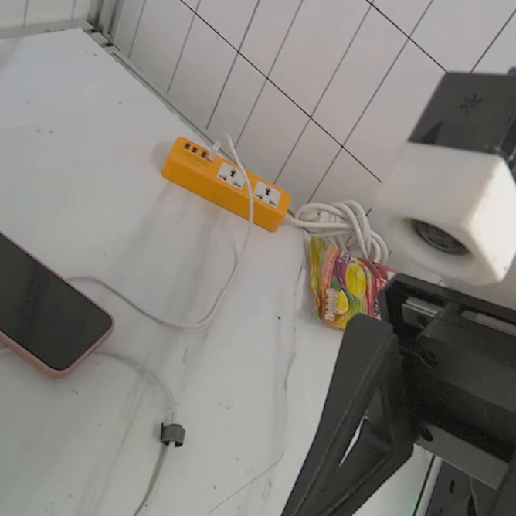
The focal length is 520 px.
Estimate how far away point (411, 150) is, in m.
0.145
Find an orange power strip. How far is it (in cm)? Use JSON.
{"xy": [198, 171], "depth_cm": 62.1}
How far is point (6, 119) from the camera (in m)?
0.558
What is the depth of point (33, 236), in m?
0.492
